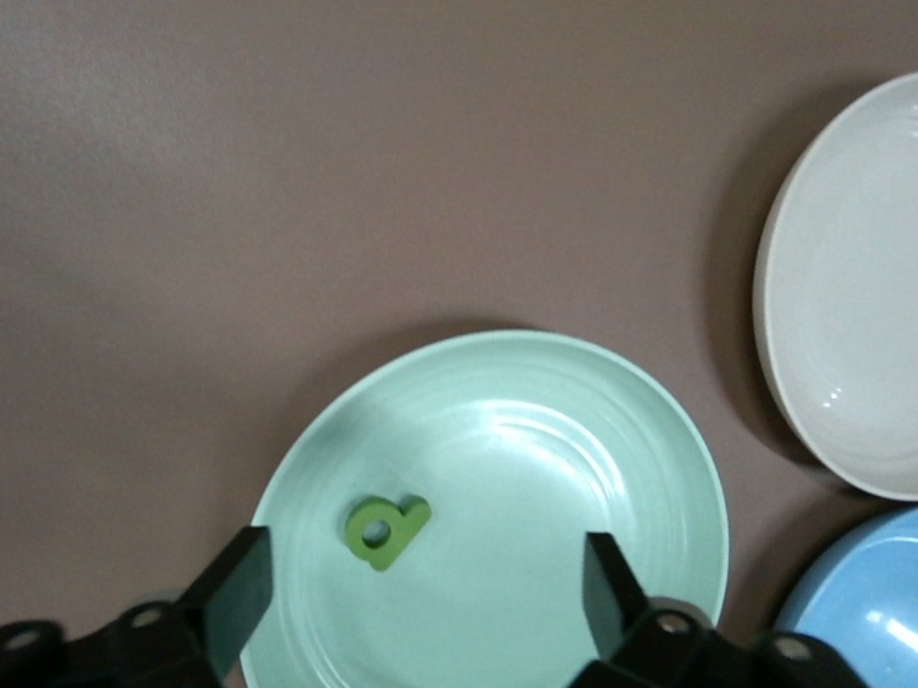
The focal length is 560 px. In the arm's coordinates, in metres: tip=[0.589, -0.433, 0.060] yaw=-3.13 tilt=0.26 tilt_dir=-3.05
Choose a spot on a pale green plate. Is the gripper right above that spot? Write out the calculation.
Pale green plate: pixel (534, 437)
Spot straight below the gripper: (401, 499)
Gap right in the picture ≈ 0.057 m
Gap up in the picture ≈ 0.020 m
Picture right, in the arm's axes = (cos(yaw), sin(yaw)) = (cos(-3.13), sin(-3.13)) = (-1.000, -0.012)
Picture up, in the arm's axes = (-sin(yaw), cos(yaw)) = (0.012, -1.000)
Move = gap right × picture right + gap up × picture up = 0.057 × (-1.000, -0.012) + 0.020 × (0.012, -1.000) = (-0.057, -0.021) m
New position = tip + move = (0.589, -0.433) + (-0.057, -0.021) = (0.532, -0.454) m
Length of the move = √((-0.057)² + (-0.021)²) = 0.061 m
Lined up (within 0.02 m)? 0.061 ≥ 0.02, so no
